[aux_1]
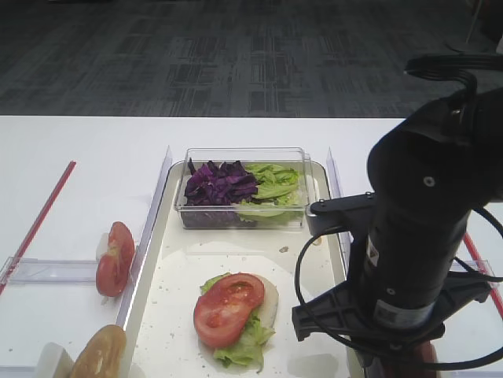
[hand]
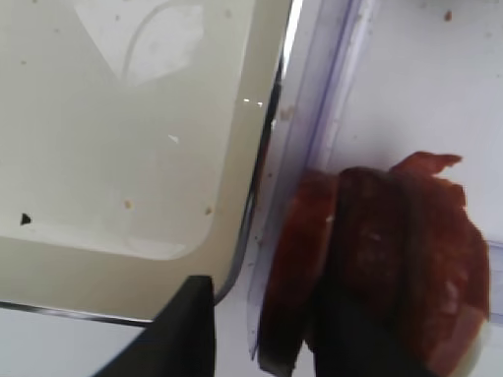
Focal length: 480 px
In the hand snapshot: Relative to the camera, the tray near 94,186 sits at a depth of 16.7 centimetres.
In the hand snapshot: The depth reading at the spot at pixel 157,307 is 16.4 centimetres.
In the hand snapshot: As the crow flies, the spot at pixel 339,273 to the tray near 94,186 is 9.2 centimetres.
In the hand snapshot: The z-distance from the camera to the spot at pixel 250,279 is 18.6 centimetres.
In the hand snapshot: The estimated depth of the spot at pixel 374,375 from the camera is 7.5 centimetres.
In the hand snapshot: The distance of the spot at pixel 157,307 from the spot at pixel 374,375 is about 10.3 centimetres.
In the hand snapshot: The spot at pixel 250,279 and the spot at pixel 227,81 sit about 7.7 centimetres from each other.
